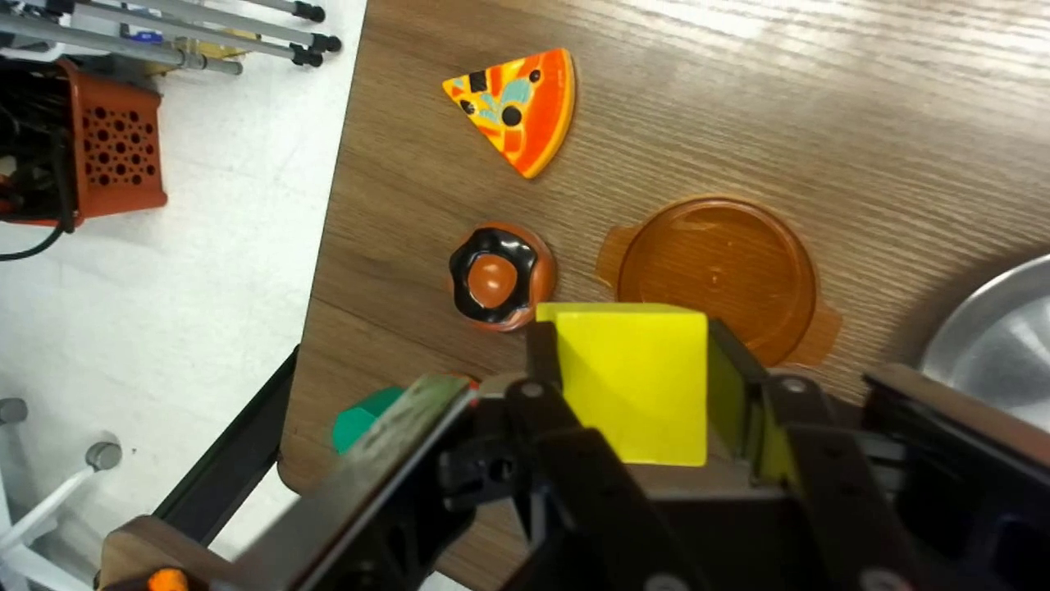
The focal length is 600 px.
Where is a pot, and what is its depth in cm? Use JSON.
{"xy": [718, 267], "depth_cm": 29.5}
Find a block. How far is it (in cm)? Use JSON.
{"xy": [634, 389], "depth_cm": 15.8}
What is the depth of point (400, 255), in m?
0.36
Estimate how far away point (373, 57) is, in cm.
34.2
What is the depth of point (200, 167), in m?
1.26
